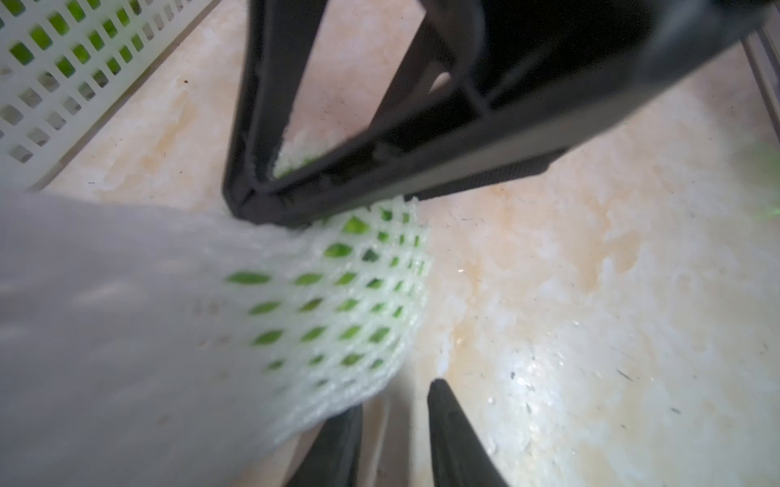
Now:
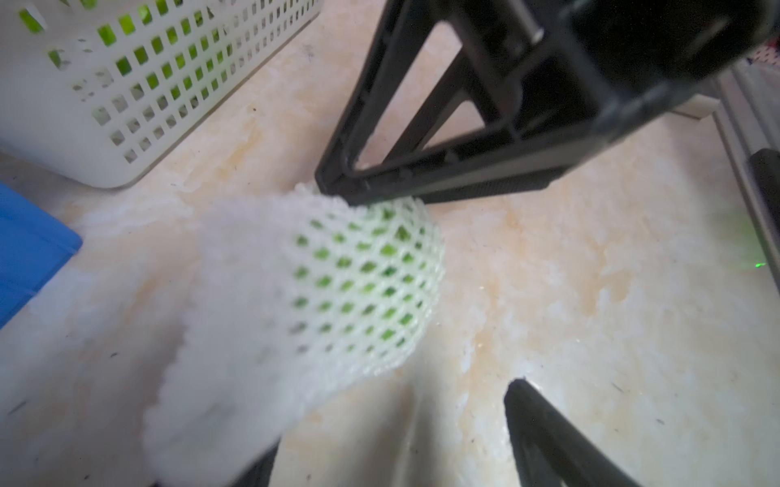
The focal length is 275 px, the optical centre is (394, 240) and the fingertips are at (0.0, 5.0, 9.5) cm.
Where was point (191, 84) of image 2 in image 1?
[89, 56]
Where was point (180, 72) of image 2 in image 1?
[66, 42]
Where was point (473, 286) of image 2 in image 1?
[451, 270]
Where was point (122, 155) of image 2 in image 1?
[8, 153]
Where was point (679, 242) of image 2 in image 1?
[697, 191]
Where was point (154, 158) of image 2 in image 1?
[61, 152]
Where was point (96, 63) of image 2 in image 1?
out of view
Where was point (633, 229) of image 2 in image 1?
[642, 182]
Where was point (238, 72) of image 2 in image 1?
[158, 36]
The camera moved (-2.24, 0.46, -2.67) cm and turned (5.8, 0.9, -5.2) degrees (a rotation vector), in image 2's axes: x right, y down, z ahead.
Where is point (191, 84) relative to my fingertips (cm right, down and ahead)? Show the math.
Match in image 1: (89, 56)
Lens distortion: small
With the camera's turn undone = (89, 56) rotated by (-5.8, -0.9, 5.2) degrees = (115, 66)
Disparity in x = 115 − 191 = -76 px
Pixels from centre = 115 − 394 = -279 px
Depth = (focal length × move right − pixels from centre × move ahead) ÷ disparity = (275 × (-2.24) − (-279) × (-2.67)) ÷ (-76) = (-616 − 744.93) ÷ (-76) = -1360.93 ÷ (-76) = 17.9 cm
Right of the camera ≈ -13.3 cm
Down from the camera ≈ -9.6 cm
From the fingertips = (right, down, depth) − fingertips = (-13.3, -9.6, 17.9) − (0.0, 5.0, 9.5) = (-13.3, -14.6, 8.4) cm
If I closed now, would that point be between the fingertips? no
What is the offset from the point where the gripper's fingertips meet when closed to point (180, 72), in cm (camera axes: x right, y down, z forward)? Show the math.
Match in image 1: (66, 42)
Lens distortion: small
With the camera's turn undone = (66, 42) rotated by (-5.8, -0.9, 5.2) degrees = (96, 52)
Disparity in x = 96 − 180 = -84 px
Pixels from centre = 96 − 394 = -298 px
Depth = (focal length × move right − pixels from centre × move ahead) ÷ disparity = (275 × (-2.24) − (-298) × (-2.67)) ÷ (-84) = (-616 − 795.66) ÷ (-84) = -1411.66 ÷ (-84) = 16.8 cm
Right of the camera ≈ -13.1 cm
Down from the camera ≈ -9.7 cm
From the fingertips = (right, down, depth) − fingertips = (-13.1, -9.7, 16.8) − (0.0, 5.0, 9.5) = (-13.1, -14.7, 7.3) cm
If I closed now, would that point be between the fingertips? no
